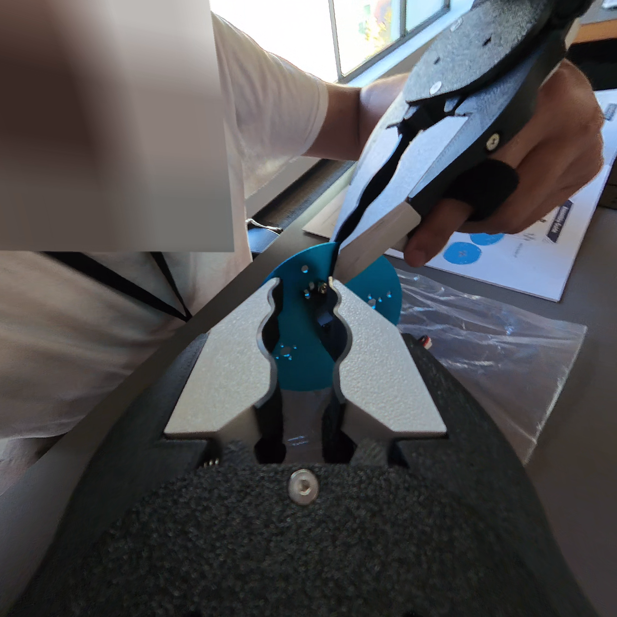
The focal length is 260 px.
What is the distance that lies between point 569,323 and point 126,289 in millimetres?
406

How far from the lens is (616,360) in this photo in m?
0.178

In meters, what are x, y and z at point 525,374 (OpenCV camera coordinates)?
(0.157, 0.048, 0.187)

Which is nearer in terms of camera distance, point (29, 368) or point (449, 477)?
point (449, 477)

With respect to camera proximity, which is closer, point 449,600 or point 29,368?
point 449,600

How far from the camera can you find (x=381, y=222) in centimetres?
13.4

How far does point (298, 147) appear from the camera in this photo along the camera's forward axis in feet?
1.180

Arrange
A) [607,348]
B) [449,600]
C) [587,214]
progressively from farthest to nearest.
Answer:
1. [587,214]
2. [607,348]
3. [449,600]

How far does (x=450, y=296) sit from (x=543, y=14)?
0.182m

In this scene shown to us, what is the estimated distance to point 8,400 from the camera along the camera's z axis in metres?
0.234

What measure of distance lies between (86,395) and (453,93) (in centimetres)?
42.4

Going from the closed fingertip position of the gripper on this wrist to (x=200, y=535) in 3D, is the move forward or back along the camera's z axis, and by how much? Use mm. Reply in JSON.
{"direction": "back", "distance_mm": 109}

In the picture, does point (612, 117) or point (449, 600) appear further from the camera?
point (612, 117)

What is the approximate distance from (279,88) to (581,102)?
29.5 centimetres

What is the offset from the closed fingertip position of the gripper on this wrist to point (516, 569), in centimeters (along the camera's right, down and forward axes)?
(3.3, 5.5, -11.2)

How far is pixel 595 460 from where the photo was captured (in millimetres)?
150

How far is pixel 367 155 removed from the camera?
0.168 metres

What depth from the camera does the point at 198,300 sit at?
37.2 centimetres

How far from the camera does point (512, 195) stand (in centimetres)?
13.7

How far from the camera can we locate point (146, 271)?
30.0 centimetres

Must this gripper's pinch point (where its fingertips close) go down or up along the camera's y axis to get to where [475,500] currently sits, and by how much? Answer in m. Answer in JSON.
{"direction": "down", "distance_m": 0.053}

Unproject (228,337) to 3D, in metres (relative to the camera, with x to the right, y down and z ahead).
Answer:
(-0.029, 0.010, 0.092)

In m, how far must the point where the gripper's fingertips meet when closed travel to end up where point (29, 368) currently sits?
0.273

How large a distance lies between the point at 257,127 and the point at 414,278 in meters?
0.265

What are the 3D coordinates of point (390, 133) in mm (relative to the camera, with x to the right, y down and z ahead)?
(49, -105, 156)

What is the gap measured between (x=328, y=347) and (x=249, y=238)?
50.5 cm

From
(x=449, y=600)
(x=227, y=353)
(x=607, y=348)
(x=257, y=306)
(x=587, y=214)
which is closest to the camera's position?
(x=449, y=600)
